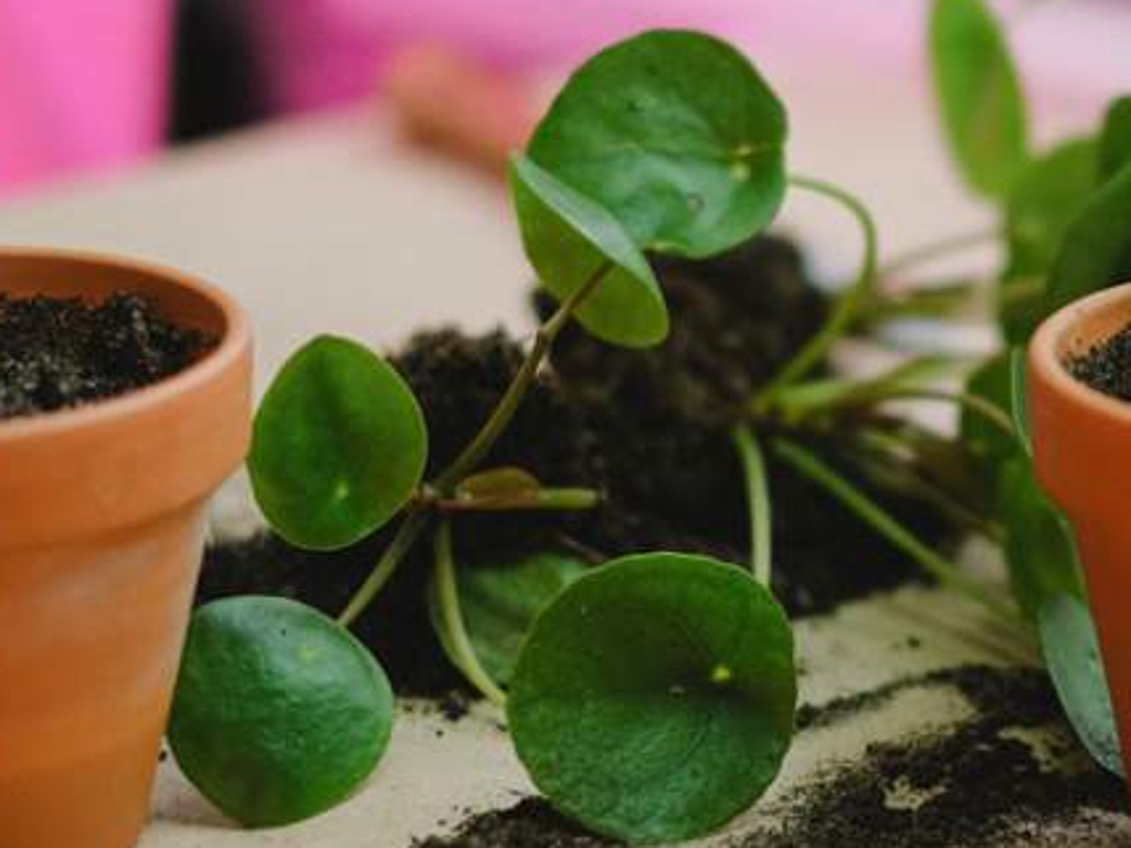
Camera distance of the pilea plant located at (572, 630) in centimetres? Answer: The estimated depth of the pilea plant located at (572, 630) from the camera is 43.2 cm.
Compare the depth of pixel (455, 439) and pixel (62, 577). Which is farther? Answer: Of pixel (455, 439) and pixel (62, 577), the more distant from the viewpoint is pixel (455, 439).
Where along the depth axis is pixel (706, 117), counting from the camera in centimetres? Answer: The depth of pixel (706, 117) is 47.0 cm.
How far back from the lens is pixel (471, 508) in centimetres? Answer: From the viewpoint of this photo, pixel (471, 508) is 48.0 cm away.
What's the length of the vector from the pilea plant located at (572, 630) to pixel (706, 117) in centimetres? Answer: The distance separating the pilea plant located at (572, 630) and pixel (706, 117) is roughly 8.7 cm.
